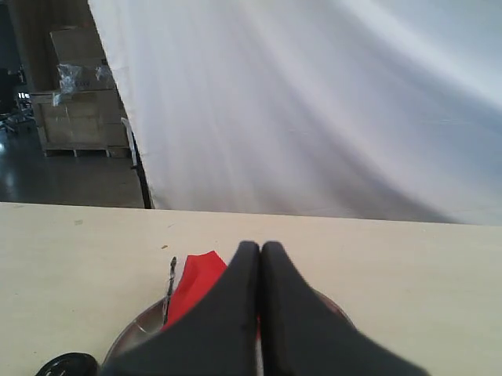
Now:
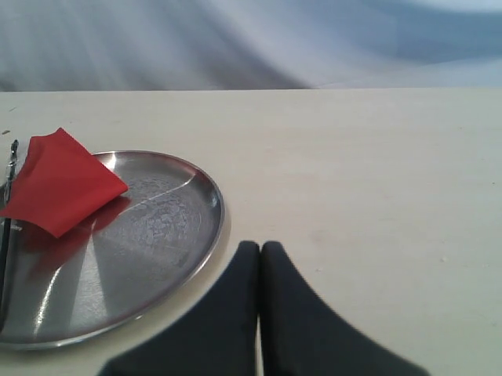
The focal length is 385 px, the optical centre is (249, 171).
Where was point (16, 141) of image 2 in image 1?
[174, 258]
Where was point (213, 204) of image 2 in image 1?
hidden
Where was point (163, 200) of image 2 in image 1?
hidden
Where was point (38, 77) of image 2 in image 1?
[187, 194]
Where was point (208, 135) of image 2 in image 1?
[341, 265]
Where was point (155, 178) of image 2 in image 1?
hidden
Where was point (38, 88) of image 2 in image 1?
[185, 203]
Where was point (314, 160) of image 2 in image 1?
[463, 307]
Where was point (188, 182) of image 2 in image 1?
hidden
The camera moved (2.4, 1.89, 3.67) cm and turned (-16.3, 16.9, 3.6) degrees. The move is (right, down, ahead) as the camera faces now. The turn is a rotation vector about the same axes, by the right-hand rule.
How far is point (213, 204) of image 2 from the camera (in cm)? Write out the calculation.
In image 1: hidden, so can't triangulate
Depth by eye ≈ 42.4 cm
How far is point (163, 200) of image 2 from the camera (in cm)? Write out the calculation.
In image 1: hidden, so can't triangulate
Depth by eye ≈ 44.0 cm
